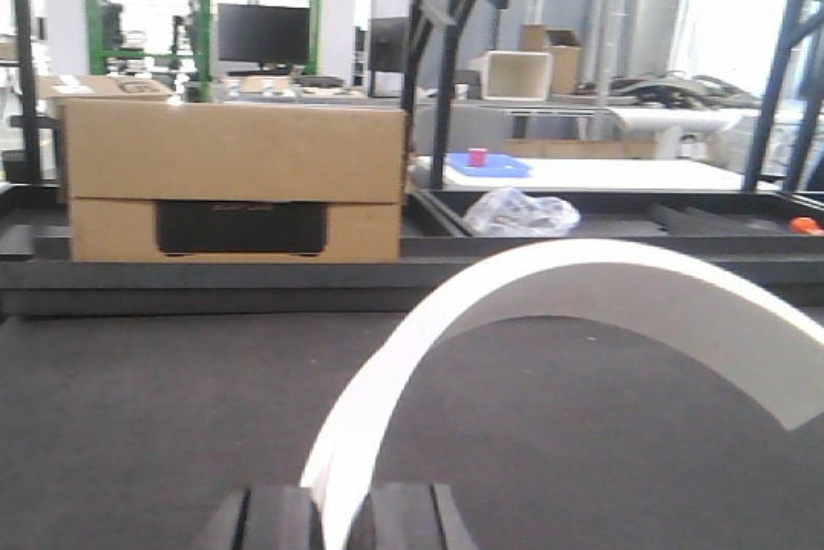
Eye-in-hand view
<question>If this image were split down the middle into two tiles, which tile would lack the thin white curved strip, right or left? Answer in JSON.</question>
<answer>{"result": "left"}</answer>
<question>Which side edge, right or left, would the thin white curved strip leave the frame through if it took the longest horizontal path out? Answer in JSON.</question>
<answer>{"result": "left"}</answer>
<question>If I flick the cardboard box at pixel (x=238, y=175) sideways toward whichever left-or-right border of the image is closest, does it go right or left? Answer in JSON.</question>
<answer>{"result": "left"}</answer>
